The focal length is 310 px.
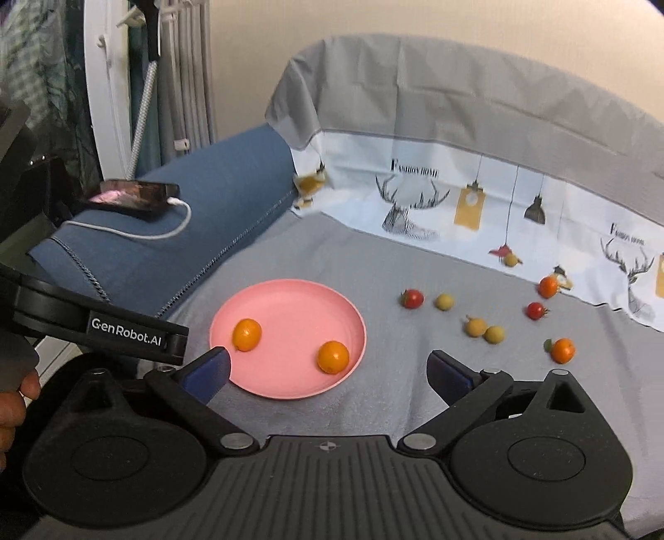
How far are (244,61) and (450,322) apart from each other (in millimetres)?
1018

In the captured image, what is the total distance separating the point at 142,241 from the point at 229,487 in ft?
1.234

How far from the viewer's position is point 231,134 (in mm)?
1038

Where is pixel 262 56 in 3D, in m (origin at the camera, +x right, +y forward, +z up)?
(-0.223, 0.814, 0.731)

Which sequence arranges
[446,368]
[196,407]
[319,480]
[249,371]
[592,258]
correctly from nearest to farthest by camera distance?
1. [319,480]
2. [196,407]
3. [446,368]
4. [249,371]
5. [592,258]

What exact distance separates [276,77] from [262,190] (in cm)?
55.1

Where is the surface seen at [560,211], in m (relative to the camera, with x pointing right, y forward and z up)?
(0.555, 0.582, 0.161)

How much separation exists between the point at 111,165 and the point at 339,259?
0.983 meters

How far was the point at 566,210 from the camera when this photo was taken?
575mm

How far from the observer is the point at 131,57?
0.639 metres

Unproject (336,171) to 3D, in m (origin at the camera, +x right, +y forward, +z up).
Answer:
(0.016, 0.741, 0.267)

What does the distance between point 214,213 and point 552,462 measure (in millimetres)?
496

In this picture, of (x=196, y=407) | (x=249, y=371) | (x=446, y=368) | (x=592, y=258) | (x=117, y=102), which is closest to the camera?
(x=196, y=407)

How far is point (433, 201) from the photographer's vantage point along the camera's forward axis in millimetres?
682

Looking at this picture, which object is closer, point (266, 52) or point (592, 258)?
point (592, 258)

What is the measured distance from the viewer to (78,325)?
93 millimetres

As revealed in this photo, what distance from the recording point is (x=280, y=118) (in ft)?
2.372

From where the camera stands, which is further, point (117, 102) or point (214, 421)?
point (117, 102)

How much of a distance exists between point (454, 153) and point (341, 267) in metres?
0.385

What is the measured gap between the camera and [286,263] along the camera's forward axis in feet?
1.719

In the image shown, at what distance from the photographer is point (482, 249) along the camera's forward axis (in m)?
0.598

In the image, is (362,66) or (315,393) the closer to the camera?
(315,393)

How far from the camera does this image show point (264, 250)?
53.5 cm
